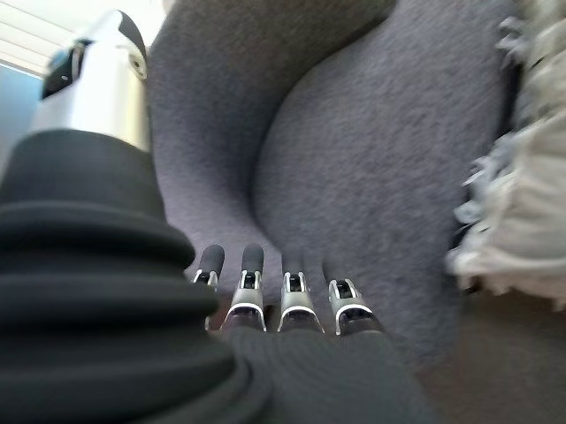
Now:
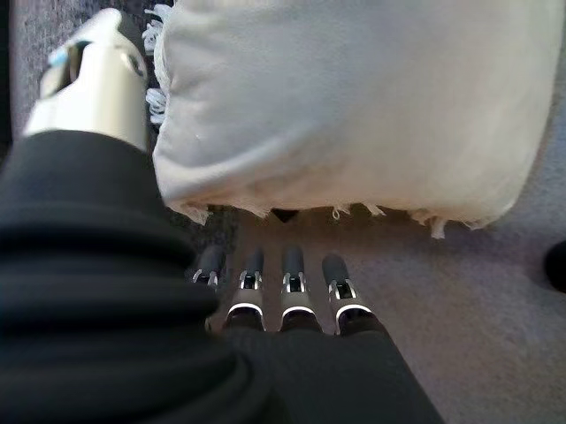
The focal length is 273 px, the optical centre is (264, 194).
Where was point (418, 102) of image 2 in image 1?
out of view
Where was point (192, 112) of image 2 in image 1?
[528, 230]
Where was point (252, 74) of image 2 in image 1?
out of view
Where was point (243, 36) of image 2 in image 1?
out of view
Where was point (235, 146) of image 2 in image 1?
[559, 256]
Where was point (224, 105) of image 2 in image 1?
[557, 232]
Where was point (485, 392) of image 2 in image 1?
out of view
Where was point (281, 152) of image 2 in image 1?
out of view
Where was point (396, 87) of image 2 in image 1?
out of view
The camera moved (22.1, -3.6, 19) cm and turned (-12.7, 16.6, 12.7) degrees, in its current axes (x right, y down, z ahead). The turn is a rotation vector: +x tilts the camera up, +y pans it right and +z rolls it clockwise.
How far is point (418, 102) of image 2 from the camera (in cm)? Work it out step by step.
Same point in image 1: out of view, so can't triangulate
Depth by eye ≈ 19.5 cm
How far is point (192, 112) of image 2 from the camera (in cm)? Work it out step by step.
Same point in image 1: (528, 230)
Lens distortion: too large to triangulate
Depth by eye ≈ 17.0 cm
